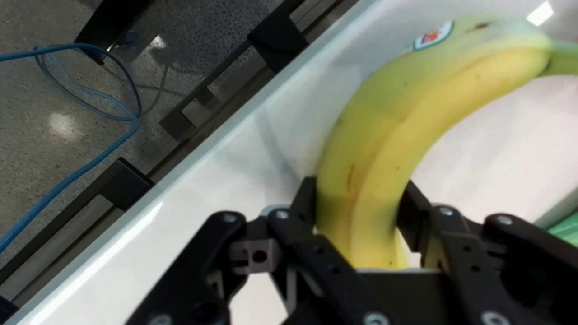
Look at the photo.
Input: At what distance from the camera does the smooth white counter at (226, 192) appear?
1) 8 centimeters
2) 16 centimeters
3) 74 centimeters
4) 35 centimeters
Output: 2
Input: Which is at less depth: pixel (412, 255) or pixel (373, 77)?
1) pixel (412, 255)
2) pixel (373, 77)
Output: 2
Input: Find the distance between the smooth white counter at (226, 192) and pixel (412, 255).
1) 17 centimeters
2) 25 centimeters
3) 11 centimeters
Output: 3
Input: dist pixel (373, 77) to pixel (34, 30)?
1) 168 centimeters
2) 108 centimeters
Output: 2
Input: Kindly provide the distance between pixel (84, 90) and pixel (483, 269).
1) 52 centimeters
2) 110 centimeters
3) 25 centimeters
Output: 2
